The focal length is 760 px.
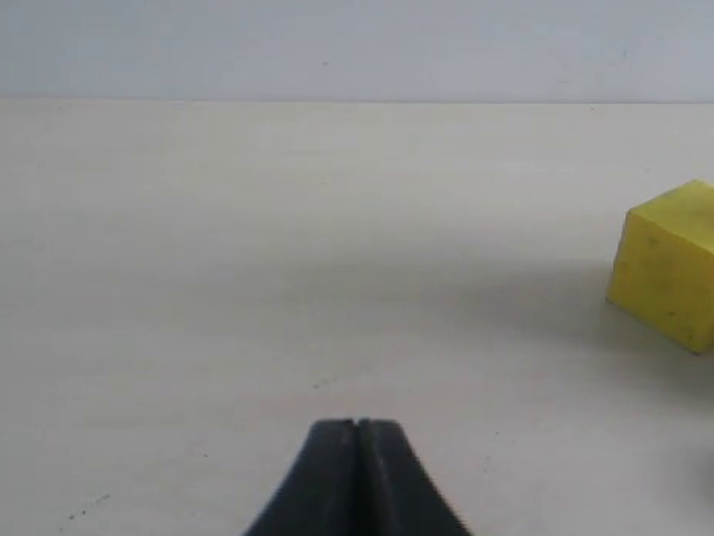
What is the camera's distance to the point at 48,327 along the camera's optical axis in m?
0.413

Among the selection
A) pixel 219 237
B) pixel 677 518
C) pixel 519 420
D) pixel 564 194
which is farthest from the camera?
pixel 564 194

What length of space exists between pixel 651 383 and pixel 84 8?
0.514 metres

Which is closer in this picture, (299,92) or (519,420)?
(519,420)

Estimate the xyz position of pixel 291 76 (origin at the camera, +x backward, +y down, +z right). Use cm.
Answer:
(-65.6, -16.4, -5.6)

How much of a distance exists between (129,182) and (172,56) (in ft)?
0.508

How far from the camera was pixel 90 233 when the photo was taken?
19.26 inches

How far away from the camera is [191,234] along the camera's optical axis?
1.609 ft

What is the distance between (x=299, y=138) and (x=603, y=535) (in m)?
0.391

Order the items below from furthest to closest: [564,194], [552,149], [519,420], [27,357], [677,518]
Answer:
[552,149] → [564,194] → [27,357] → [519,420] → [677,518]

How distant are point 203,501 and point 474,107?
0.445 metres

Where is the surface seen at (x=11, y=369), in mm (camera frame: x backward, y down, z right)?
(-385, 51, -174)

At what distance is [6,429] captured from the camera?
0.352 metres

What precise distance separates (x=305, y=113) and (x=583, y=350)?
13.38 inches

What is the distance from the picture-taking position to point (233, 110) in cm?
64.9

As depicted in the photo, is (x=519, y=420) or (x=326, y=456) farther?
(x=519, y=420)

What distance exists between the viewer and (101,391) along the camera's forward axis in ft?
1.226

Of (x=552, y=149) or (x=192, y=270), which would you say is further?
(x=552, y=149)

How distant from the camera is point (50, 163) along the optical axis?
56.8 cm

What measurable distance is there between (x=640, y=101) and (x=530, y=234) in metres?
0.252

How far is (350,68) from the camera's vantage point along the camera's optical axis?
0.651m

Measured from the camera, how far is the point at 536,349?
0.401 m

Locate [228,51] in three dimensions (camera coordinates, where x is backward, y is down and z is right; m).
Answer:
(-0.643, -0.181, -0.108)
